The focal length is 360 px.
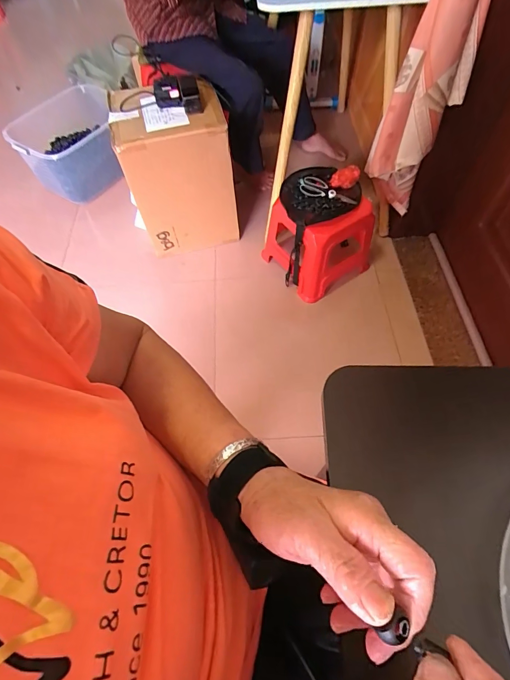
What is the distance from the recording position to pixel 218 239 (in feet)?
4.726

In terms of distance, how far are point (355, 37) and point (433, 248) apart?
901 millimetres

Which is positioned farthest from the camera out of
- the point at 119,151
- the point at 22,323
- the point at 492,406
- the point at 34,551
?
the point at 119,151

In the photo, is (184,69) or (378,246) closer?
(184,69)

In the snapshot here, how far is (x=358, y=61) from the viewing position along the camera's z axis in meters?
1.574

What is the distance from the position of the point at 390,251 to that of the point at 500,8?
28.07 inches

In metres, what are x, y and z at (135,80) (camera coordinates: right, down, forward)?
(-0.637, -1.387, 1.905)

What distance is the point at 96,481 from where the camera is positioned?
20.8 centimetres

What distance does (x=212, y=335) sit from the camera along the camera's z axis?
1419 mm

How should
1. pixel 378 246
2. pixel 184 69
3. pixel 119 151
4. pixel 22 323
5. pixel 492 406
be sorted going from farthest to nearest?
1. pixel 378 246
2. pixel 184 69
3. pixel 119 151
4. pixel 492 406
5. pixel 22 323

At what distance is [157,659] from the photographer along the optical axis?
0.702 feet

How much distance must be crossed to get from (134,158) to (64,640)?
121.8 cm

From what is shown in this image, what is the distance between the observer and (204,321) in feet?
4.656

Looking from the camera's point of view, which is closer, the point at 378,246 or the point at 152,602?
the point at 152,602

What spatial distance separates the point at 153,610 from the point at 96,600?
0.145 ft

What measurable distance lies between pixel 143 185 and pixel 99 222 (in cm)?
57.7

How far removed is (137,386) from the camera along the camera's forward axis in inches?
12.44

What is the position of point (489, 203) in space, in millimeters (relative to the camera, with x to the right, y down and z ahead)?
(742, -434, 1139)

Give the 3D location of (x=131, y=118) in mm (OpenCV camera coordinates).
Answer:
(-395, -713, 1149)

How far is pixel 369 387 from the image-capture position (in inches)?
21.30

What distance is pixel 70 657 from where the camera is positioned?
0.170 m

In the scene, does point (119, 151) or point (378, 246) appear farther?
point (378, 246)

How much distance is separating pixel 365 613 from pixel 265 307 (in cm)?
122.9
